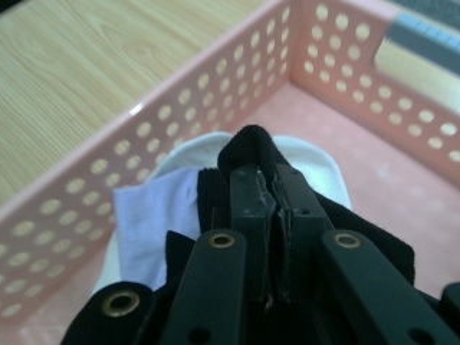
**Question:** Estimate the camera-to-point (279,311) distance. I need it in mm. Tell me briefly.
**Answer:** Approximately 82 mm.

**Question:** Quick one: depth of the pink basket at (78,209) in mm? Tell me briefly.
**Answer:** 169 mm, roughly.

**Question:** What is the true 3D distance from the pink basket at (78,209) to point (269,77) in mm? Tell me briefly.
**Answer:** Looks like 158 mm.

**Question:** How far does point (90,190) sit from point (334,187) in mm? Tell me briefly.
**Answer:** I'd say 152 mm.

